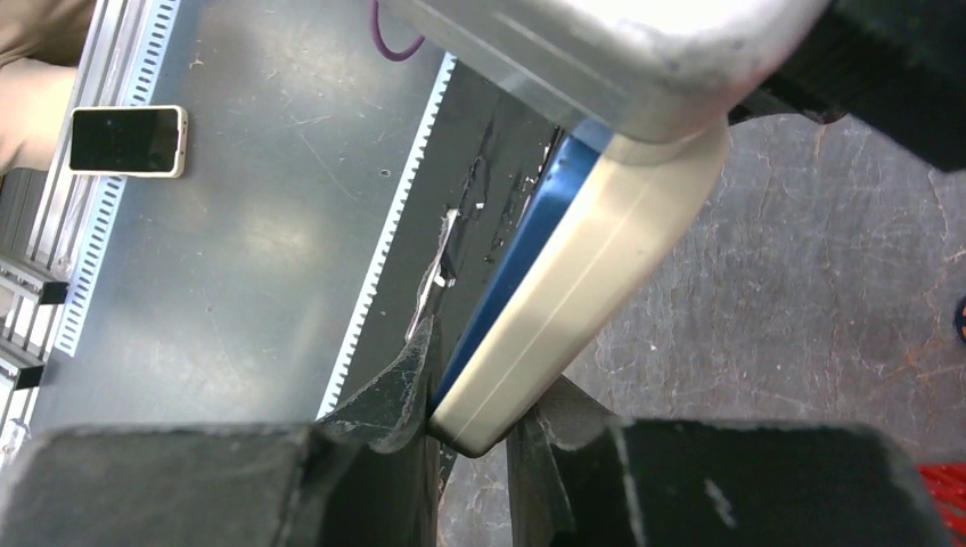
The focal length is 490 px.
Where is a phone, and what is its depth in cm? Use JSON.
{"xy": [129, 139], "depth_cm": 56.2}
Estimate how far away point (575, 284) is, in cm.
6.3
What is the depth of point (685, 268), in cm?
41.3
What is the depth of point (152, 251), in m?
0.567
